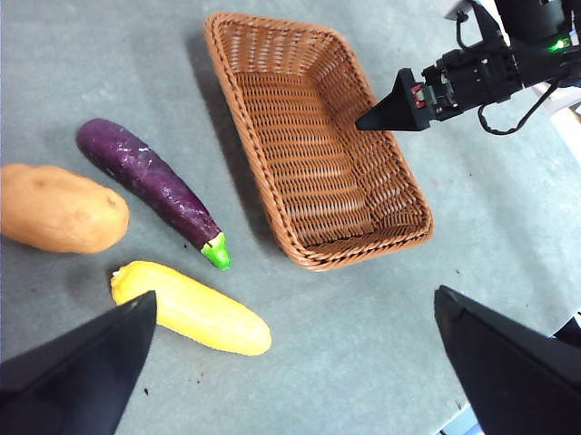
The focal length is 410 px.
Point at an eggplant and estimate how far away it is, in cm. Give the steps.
Location: (150, 188)
Edge pixels: (83, 124), (225, 242)
Size in pixels = sqrt((225 - 83)^2 + (242 - 124)^2) = 185 px
Actual size: about 15.5 cm
Distance from the camera = focal length * actual size / size in pixels = 410 * 15.5 / 185 = 34.4 cm
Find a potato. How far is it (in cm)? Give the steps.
Location: (60, 208)
Edge pixels: (61, 252), (66, 169)
Size in pixels = sqrt((66 - 61)^2 + (252 - 169)^2) = 83 px
Actual size: about 6.0 cm
Distance from the camera = focal length * actual size / size in pixels = 410 * 6.0 / 83 = 29.6 cm
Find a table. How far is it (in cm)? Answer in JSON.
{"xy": [362, 343], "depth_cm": 41.4}
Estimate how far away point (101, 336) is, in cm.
9.8
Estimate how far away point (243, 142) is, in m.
0.39
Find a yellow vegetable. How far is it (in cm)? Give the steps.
Location: (193, 310)
Edge pixels: (115, 272), (270, 347)
Size in pixels = sqrt((270 - 115)^2 + (347 - 272)^2) = 172 px
Actual size: about 13.6 cm
Distance from the camera = focal length * actual size / size in pixels = 410 * 13.6 / 172 = 32.4 cm
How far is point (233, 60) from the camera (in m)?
0.48
